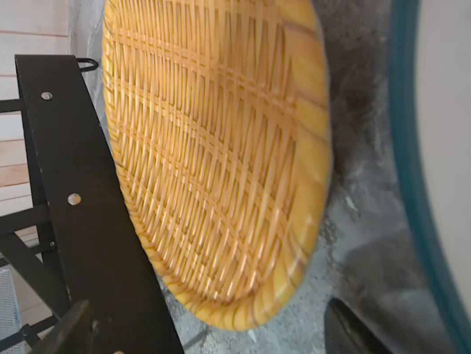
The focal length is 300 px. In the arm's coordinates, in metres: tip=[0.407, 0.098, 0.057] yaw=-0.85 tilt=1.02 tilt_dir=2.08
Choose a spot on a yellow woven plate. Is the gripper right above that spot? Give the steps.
Yellow woven plate: pixel (215, 60)
Where the gripper would land: (253, 290)
Error right in the picture ≈ -0.042 m
Error up in the picture ≈ 0.072 m
Picture right, in the arm's axes = (cos(yaw), sin(yaw)) = (cos(-0.85), sin(-0.85)) = (0.660, -0.751)
Picture up, in the arm's axes = (-sin(yaw), cos(yaw)) = (0.751, 0.660)
Move = error right × picture right + error up × picture up = -0.042 × (0.660, -0.751) + 0.072 × (0.751, 0.660) = (0.026, 0.079) m
New position = tip + move = (0.407, 0.098) + (0.026, 0.079) = (0.433, 0.177) m
Length of the move = √(0.026² + 0.079²) = 0.083 m
Lined up (within 0.02 m)? 0.083 ≥ 0.02, so no
